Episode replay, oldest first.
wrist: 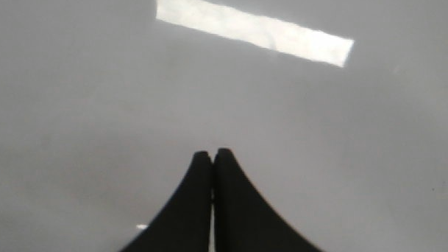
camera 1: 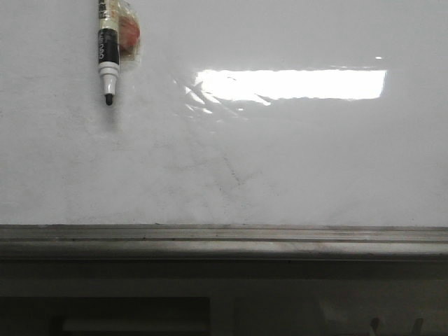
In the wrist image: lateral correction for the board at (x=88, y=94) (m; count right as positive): -0.07
